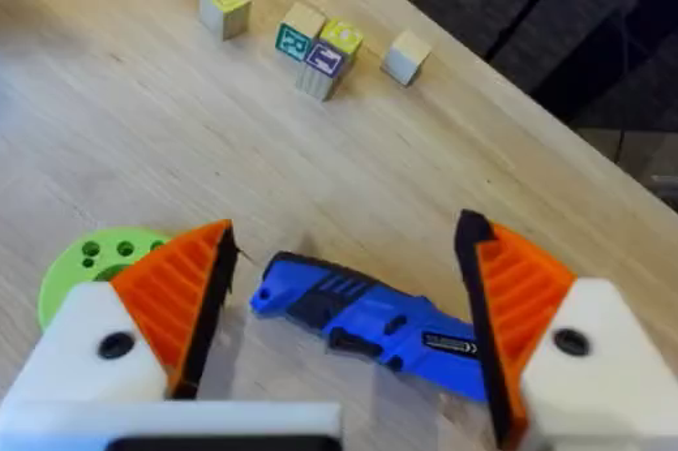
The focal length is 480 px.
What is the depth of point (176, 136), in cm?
34.9
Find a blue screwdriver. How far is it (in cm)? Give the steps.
Location: (365, 321)
Endpoints: (365, 356), (391, 286)
Size in pixels = √((391 - 365)² + (356 - 286)²) = 75 px
Actual size ≈ 4.6 cm
Depth = focal length × actual size / size in pixels = 480 × 4.6 / 75 = 29.4 cm
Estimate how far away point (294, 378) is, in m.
0.30
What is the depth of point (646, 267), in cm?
42.6
